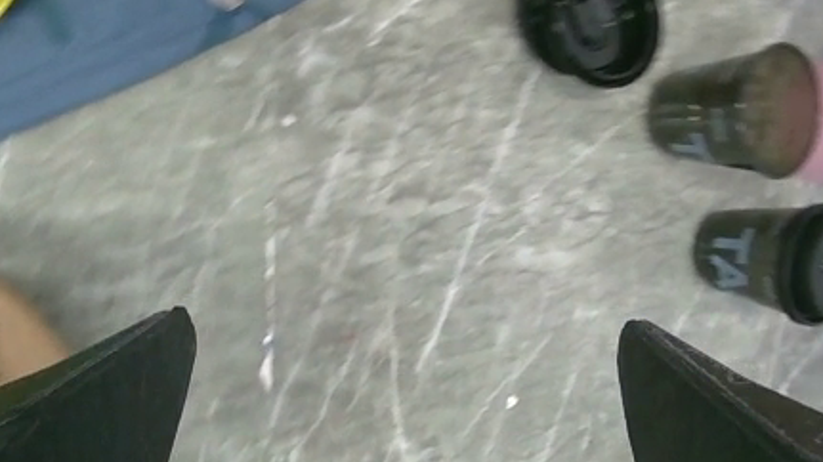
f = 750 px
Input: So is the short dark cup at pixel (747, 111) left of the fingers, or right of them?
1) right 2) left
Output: 1)
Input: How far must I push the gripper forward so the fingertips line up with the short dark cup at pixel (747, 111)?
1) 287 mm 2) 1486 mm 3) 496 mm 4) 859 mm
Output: 1)
